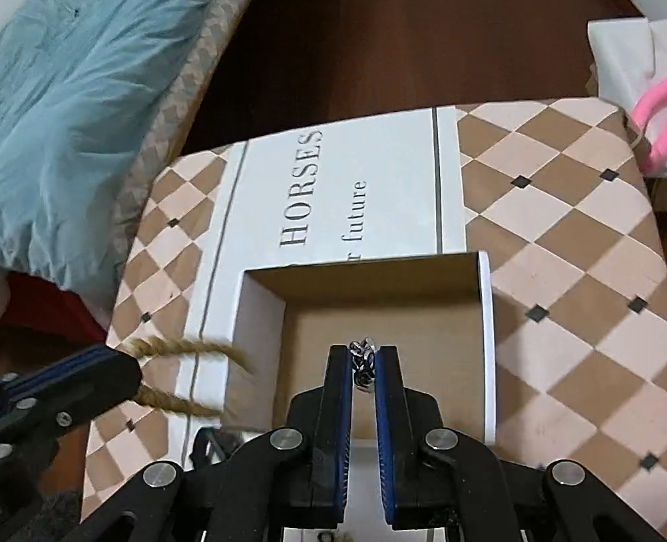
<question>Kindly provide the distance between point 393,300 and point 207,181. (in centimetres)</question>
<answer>Approximately 28.4cm</answer>
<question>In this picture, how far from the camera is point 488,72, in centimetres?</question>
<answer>Approximately 97.2cm</answer>
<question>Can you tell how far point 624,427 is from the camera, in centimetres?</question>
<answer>Approximately 22.1cm</answer>
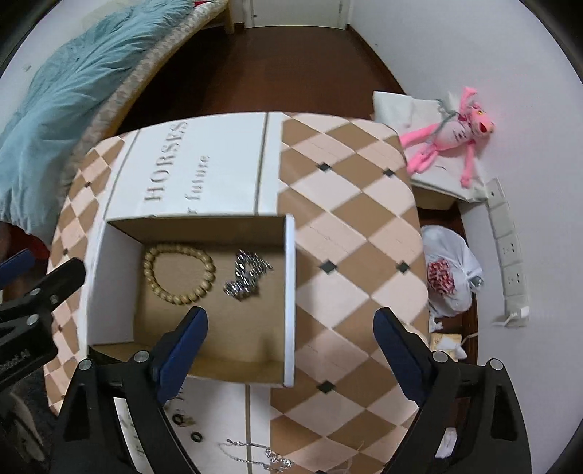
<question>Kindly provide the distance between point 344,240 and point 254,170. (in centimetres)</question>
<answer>Approximately 13.1cm</answer>
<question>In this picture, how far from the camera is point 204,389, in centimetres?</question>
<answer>Approximately 18.3cm</answer>
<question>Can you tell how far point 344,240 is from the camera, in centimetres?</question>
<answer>Approximately 22.9cm</answer>
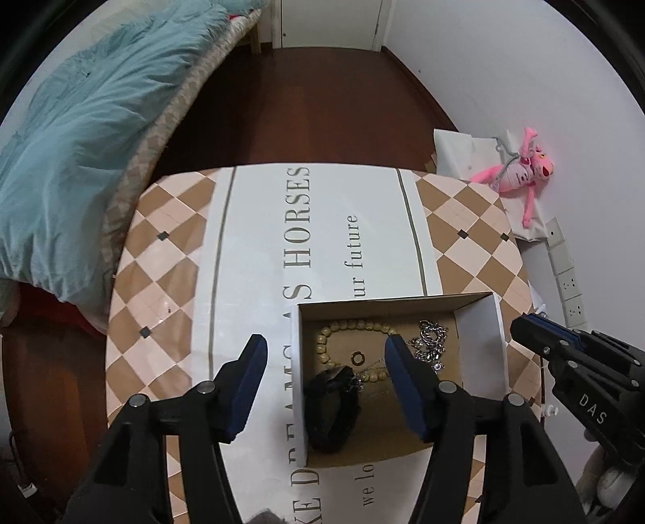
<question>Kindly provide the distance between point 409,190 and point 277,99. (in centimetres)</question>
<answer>Approximately 117.2cm</answer>
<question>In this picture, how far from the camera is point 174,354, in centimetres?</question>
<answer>Approximately 21.5cm</answer>
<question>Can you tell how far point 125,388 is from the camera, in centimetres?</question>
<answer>Approximately 19.2cm</answer>
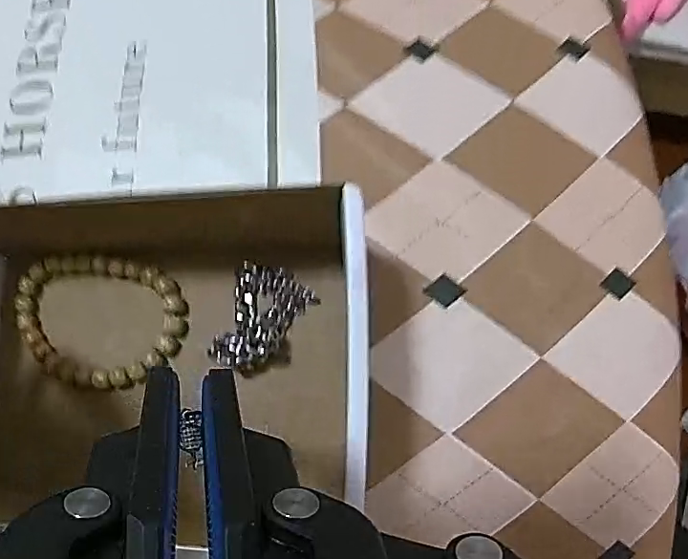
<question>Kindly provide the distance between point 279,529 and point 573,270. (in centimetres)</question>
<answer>Approximately 21.3cm</answer>
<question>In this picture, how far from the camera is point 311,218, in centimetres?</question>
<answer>Approximately 22.0cm</answer>
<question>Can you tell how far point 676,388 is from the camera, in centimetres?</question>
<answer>Approximately 24.0cm</answer>
